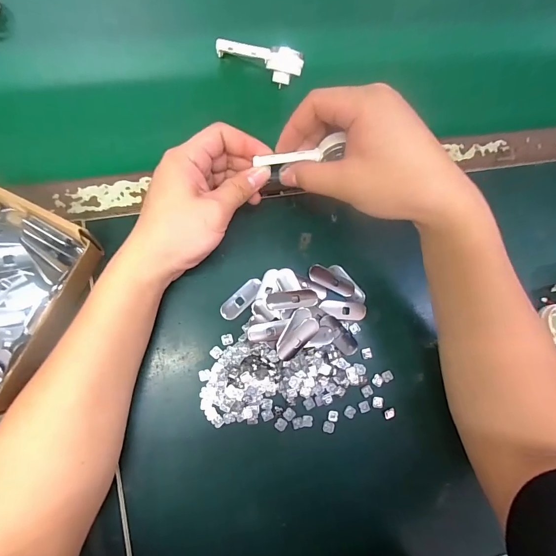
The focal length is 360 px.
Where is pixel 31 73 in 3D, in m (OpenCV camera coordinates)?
(-0.450, -0.368, 0.650)

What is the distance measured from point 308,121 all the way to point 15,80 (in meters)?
0.634

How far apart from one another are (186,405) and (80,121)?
26.21 inches

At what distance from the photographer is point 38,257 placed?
11.23 inches

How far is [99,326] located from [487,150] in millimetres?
446

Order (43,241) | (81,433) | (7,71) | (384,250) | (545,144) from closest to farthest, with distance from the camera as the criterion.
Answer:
(81,433), (43,241), (384,250), (545,144), (7,71)

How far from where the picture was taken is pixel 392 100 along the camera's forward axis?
255 mm

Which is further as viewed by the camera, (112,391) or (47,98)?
(47,98)

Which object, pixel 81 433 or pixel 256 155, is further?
pixel 256 155

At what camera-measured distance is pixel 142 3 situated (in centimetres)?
64.4

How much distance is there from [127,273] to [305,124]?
181 millimetres

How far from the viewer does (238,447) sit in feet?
1.059

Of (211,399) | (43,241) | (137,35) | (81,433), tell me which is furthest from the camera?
(137,35)

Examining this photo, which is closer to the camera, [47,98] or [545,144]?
[545,144]

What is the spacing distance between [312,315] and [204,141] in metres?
0.184

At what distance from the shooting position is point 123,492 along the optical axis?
29.9 cm

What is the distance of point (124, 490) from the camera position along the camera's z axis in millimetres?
299

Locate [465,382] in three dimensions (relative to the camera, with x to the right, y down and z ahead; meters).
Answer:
(0.157, 0.090, 0.305)

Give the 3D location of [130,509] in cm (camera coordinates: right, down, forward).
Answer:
(-13.3, 20.8, 29.7)

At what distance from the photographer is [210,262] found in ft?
1.167

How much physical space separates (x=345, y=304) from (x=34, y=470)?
0.964ft

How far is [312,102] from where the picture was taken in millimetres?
277

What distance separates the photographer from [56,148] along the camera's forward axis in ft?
2.321
